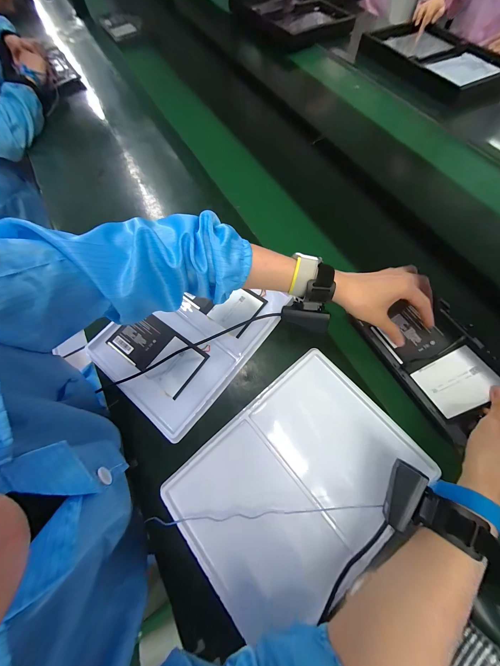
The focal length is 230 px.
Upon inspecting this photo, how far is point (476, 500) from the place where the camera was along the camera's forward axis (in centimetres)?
24.7

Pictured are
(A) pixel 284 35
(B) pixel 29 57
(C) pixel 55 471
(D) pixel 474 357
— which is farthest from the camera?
(A) pixel 284 35

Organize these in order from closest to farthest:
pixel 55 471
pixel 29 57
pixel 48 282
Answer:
pixel 55 471
pixel 48 282
pixel 29 57

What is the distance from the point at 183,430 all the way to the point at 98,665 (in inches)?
8.05

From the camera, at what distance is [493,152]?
0.588 meters

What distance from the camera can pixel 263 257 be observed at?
0.921ft

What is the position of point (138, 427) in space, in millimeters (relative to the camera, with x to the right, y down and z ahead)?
(-183, 154, 374)

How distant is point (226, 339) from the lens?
1.330ft

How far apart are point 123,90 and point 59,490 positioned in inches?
46.21

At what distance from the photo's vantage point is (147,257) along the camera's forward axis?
0.859ft

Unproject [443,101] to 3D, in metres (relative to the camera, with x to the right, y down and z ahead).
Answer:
(0.585, -0.703, 0.668)

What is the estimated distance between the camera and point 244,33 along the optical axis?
0.894 metres

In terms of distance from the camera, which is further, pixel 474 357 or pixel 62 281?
pixel 474 357

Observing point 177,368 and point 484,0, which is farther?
point 484,0

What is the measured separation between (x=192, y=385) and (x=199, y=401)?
0.101ft

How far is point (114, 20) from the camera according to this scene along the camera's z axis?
87.3 cm

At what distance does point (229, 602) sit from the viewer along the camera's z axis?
27.8cm

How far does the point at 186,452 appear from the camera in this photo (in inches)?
14.13

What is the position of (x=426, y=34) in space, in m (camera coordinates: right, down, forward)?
(0.635, -1.081, 0.796)

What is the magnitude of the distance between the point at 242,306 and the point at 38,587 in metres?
0.372

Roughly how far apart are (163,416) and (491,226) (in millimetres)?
1021

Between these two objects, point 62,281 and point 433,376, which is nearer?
point 62,281

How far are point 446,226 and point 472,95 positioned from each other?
358 mm
